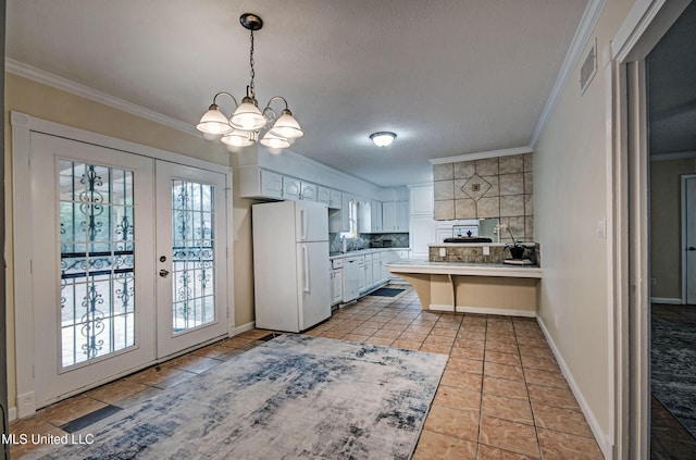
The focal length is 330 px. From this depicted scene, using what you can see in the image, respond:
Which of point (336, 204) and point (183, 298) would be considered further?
point (336, 204)

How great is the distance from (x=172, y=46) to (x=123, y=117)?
1.29 meters

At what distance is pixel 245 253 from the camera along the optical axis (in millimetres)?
4379

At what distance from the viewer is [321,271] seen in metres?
4.57

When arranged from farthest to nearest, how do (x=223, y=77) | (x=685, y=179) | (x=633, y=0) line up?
(x=685, y=179)
(x=223, y=77)
(x=633, y=0)

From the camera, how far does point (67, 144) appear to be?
260cm

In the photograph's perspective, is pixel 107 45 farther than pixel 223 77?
No

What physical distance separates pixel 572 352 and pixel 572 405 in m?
0.39

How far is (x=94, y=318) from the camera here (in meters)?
2.77

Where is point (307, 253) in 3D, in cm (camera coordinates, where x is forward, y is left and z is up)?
(422, 53, -31)

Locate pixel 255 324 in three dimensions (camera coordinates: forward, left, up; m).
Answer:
(4.47, 1.27, -1.30)

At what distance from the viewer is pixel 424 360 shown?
10.2ft

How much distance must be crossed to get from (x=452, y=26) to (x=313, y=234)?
9.80ft

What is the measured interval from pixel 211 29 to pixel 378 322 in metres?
3.82

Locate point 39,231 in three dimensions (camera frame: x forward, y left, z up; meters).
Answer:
(2.44, 2.30, -0.01)

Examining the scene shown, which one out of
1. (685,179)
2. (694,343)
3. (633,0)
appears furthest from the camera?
(685,179)

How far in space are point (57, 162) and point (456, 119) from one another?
364 centimetres

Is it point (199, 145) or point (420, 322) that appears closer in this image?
point (199, 145)

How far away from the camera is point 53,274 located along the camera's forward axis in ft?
8.25

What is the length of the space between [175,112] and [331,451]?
3.19m

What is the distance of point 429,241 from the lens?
7562mm

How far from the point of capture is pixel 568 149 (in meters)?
2.52

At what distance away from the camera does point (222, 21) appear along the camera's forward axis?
6.16 ft
